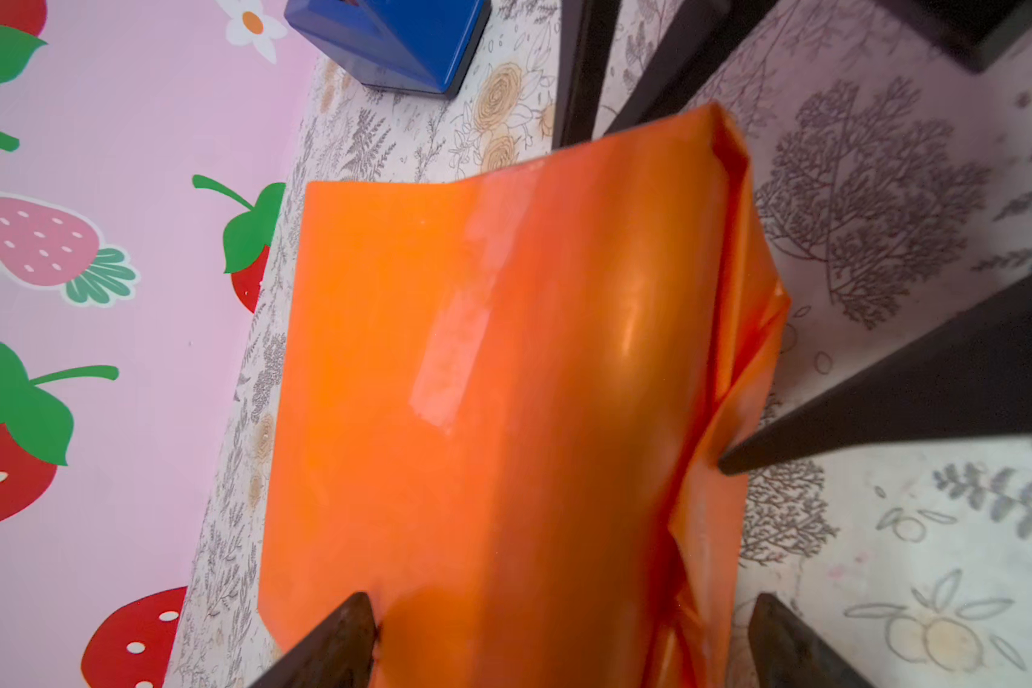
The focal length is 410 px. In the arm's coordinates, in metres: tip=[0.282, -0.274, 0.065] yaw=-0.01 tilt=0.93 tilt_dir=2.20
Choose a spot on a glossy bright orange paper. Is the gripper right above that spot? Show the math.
Glossy bright orange paper: at (539, 316)
Going straight down, the gripper lands at: (560, 617)
Offset right in the image ≈ 0.013 m (measured in the arm's xy plane; from this camera angle, the point appears left of the landing spot)
Offset up in the image ≈ 0.058 m
Image right, in the arm's axes = (cos(yaw), sin(yaw)) = (cos(-0.01), sin(-0.01)) = (1.000, -0.010)
Image up, in the arm's axes = (-sin(yaw), cos(yaw)) = (0.010, 1.000)
Move = offset right * image right + offset up * image up = 0.013 * (1.000, -0.010) + 0.058 * (0.010, 1.000) = (0.014, 0.058) m
New position = tip + move = (0.282, -0.274) + (0.014, 0.058) = (0.296, -0.216) m
Distance to move = sqrt(0.014^2 + 0.058^2) = 0.060 m
Lined up (within 0.02 m)? 0.060 >= 0.02, so no
